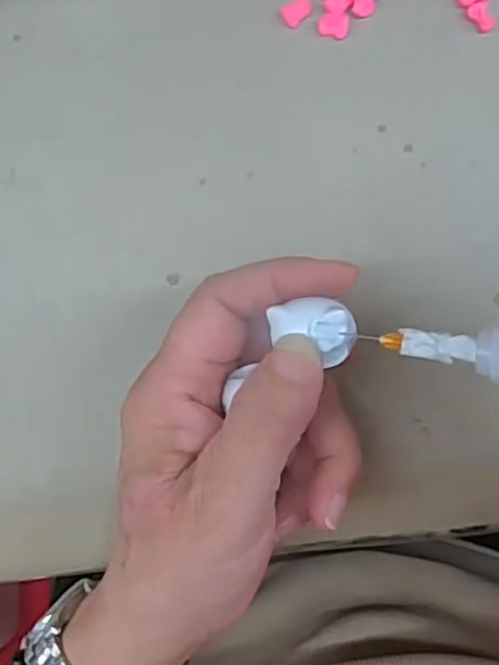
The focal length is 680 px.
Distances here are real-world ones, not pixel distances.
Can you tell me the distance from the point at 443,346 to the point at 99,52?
19.2 centimetres

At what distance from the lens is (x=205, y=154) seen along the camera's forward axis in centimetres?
27.5

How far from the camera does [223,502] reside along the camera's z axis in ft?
0.64

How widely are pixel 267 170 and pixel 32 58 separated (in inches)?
4.37

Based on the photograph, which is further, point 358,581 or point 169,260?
point 358,581

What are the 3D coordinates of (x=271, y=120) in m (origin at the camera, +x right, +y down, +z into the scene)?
(0.009, -0.086, 0.273)

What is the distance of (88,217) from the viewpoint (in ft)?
0.90

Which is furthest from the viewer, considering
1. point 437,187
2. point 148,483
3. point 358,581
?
point 358,581

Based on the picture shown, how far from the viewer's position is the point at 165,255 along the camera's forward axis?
0.28 metres

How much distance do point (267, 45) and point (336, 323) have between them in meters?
0.14

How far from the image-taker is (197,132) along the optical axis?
275 millimetres

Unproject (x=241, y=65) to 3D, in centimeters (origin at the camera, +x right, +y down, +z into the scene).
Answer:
(-0.4, -10.9, 27.5)

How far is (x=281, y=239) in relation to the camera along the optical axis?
0.899 feet

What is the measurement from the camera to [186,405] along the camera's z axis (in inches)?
8.17

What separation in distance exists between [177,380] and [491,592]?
197 millimetres

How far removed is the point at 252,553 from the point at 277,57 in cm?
19.1

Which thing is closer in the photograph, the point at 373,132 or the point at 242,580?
the point at 242,580

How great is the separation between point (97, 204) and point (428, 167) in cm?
13.3

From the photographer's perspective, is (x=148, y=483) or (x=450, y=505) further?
(x=450, y=505)

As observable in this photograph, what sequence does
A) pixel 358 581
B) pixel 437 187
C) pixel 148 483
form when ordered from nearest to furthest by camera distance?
pixel 148 483, pixel 437 187, pixel 358 581

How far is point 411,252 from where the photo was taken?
0.27 m

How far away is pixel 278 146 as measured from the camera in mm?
273

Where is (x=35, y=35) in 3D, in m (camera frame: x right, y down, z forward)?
(-0.090, -0.126, 0.279)
